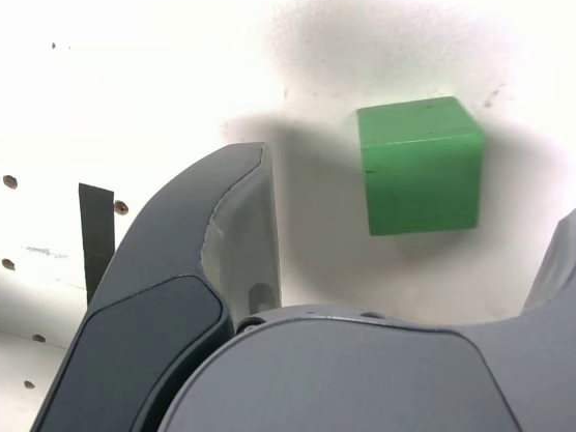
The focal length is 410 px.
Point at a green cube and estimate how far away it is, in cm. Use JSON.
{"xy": [420, 163], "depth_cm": 14.0}
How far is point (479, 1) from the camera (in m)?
0.147
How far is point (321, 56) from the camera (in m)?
0.165
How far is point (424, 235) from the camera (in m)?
0.201
